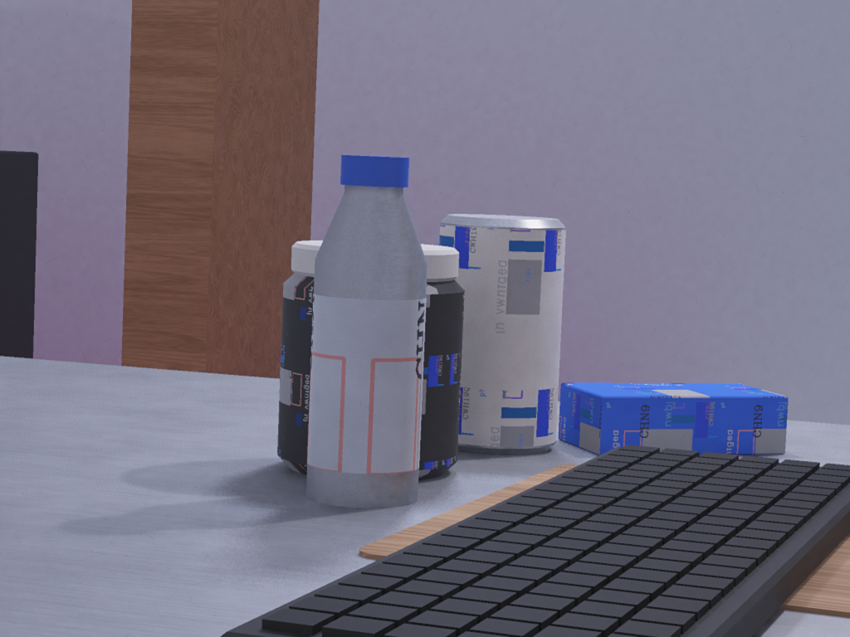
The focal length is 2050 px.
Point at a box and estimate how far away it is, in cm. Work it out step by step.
Pixel: (673, 417)
Opposite edges: (559, 419), (786, 419)
Apparent size = 786 - 559 = 227 px
True size ~ 12.2 cm
Distance from the camera = focal length * true size / apparent size = 2050 * 12.2 / 227 = 110.2 cm
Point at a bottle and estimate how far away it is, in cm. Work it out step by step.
Pixel: (368, 343)
Opposite edges: (361, 506), (375, 156)
Apparent size = sqrt((375 - 361)**2 + (506 - 156)**2) = 350 px
True size ~ 15.2 cm
Distance from the camera = focal length * true size / apparent size = 2050 * 15.2 / 350 = 89.0 cm
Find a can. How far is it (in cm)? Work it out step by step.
Pixel: (508, 330)
Opposite edges: (492, 454), (503, 216)
Apparent size = sqrt((503 - 492)**2 + (454 - 216)**2) = 238 px
True size ~ 12.2 cm
Distance from the camera = focal length * true size / apparent size = 2050 * 12.2 / 238 = 105.1 cm
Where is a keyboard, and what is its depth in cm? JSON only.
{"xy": [599, 556], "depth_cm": 70.5}
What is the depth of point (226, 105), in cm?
266.3
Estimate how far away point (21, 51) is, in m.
4.34
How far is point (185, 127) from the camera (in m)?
2.64
